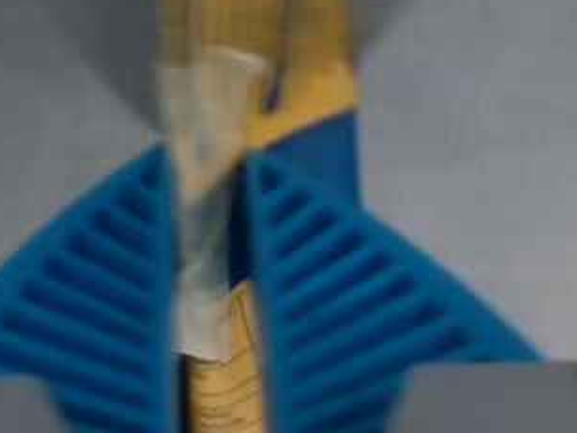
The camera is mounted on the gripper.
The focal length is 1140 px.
Work out whether the spot at 308,54 or the spot at 67,133 is the more distant one.
The spot at 67,133.
What's the depth to the spot at 40,56? I need it in centimeters.
Approximately 20.8 cm.
what is distance of the spot at 486,152 to the camera
I need it in centimeters.
Approximately 22.5 cm.
Estimate the distance from the camera to the spot at 460,187. I need it in centimeters.
Approximately 22.8 cm.
The spot at 247,75 vs the spot at 483,289, which is nearer the lens?
The spot at 247,75.
